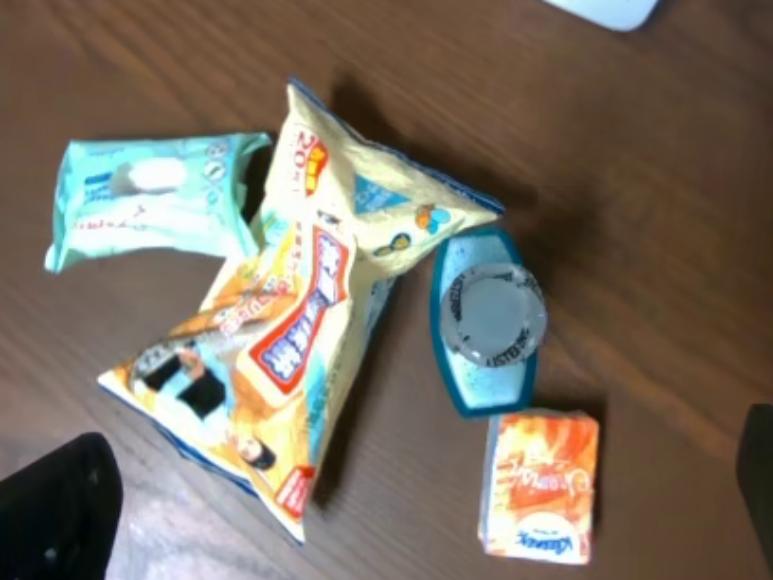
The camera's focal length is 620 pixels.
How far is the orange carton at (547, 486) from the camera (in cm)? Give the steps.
Physical size ≈ 5.4 cm
Edges: (484, 482), (592, 490)
Size in the image = √((592 − 484)² + (490 − 482)²) = 108 px
Depth = focal length × physical size / size in the image = 620 × 5.4 / 108 = 31.0 cm
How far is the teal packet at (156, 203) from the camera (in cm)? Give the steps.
Physical size ≈ 6.1 cm
Edges: (154, 141), (159, 247)
Size in the image = √((159 − 154)² + (247 − 141)²) = 106 px
Depth = focal length × physical size / size in the image = 620 × 6.1 / 106 = 35.7 cm
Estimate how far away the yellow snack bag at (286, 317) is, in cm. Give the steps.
Physical size ≈ 18.4 cm
Edges: (200, 460), (388, 149)
Size in the image = √((388 − 200)² + (460 − 149)²) = 363 px
Depth = focal length × physical size / size in the image = 620 × 18.4 / 363 = 31.4 cm
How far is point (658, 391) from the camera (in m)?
0.340
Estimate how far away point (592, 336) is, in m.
0.346
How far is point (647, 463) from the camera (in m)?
0.334
